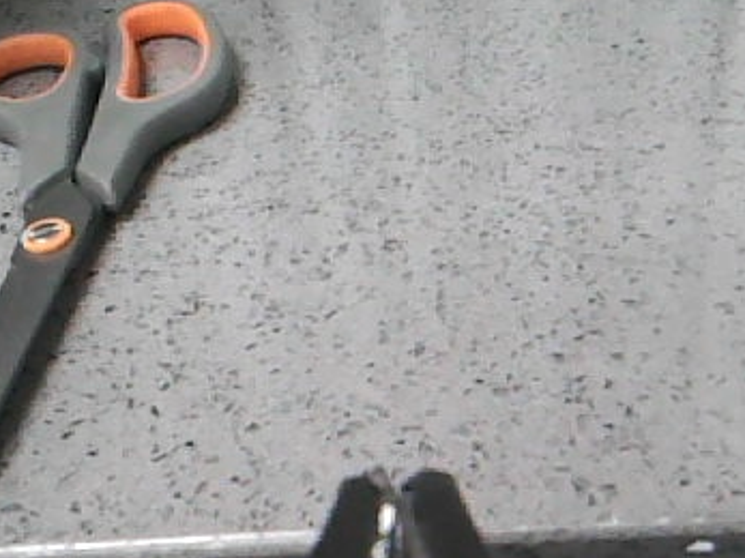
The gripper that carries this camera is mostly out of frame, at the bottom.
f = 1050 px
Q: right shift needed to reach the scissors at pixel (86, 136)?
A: no
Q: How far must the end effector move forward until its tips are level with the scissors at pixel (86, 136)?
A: 16.6 centimetres
